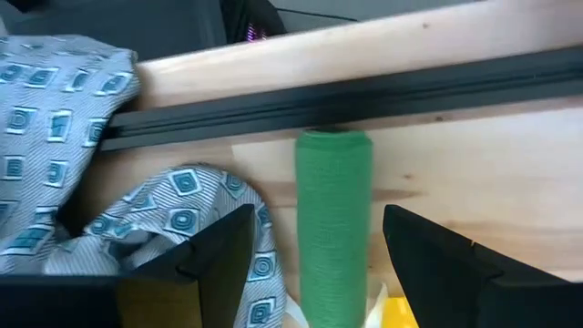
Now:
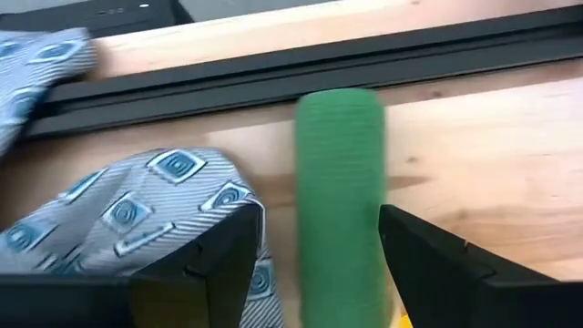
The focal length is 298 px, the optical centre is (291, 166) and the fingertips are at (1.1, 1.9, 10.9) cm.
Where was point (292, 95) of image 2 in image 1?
[297, 126]
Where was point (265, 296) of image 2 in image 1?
[269, 278]
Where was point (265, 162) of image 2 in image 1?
[275, 170]
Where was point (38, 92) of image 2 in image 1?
[104, 122]
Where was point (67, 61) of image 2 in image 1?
[122, 93]
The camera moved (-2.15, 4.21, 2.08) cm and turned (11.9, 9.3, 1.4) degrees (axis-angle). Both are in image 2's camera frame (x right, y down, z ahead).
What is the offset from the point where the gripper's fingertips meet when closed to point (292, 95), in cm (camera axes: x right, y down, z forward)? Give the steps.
Same point in image 1: (297, 126)
Lens distortion: small
With the camera's turn undone = (297, 126) rotated by (-11.9, -9.3, -1.4) degrees = (248, 189)
Shift in y = 189 - 95 = 94 px
Pixels from centre = 189 - 166 = 23 px
Depth = (focal length × move down - pixels from centre × move ahead) / shift = (298 × 4.21 - 23 × 2.08) / 94 = (1254.58 - 47.84) / 94 = 1206.74 / 94 = 12.8 cm
Right of the camera = (x - centre x) × depth / focal length = (292 - 291) × 12.8 / 298 = 0.0 cm
Down from the camera = (y - centre y) × depth / focal length = (95 - 166) × 12.8 / 298 = -3.0 cm
From the fingertips = (right, down, depth) - fingertips = (0.0, -3.0, 12.8) - (1.1, 1.9, 10.9) = (-1.1, -4.9, 1.9) cm
Would the fingertips close on that exact spot? no
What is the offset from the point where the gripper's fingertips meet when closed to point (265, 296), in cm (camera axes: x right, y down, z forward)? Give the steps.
Same point in image 1: (269, 278)
Lens distortion: small
With the camera's turn undone = (269, 278) rotated by (-11.9, -9.3, -1.4) degrees = (218, 362)
Shift in y = 362 - 296 = 66 px
Pixels from centre = 362 - 166 = 196 px
Depth = (focal length × move down - pixels from centre × move ahead) / shift = (298 × 4.21 - 196 × 2.08) / 66 = (1254.58 - 407.68) / 66 = 846.9 / 66 = 12.8 cm
Right of the camera = (x - centre x) × depth / focal length = (265 - 291) × 12.8 / 298 = -1.1 cm
Down from the camera = (y - centre y) × depth / focal length = (296 - 166) × 12.8 / 298 = 5.6 cm
From the fingertips = (right, down, depth) - fingertips = (-1.1, 5.6, 12.8) - (1.1, 1.9, 10.9) = (-2.2, 3.7, 1.9) cm
Would the fingertips close on that exact spot? no
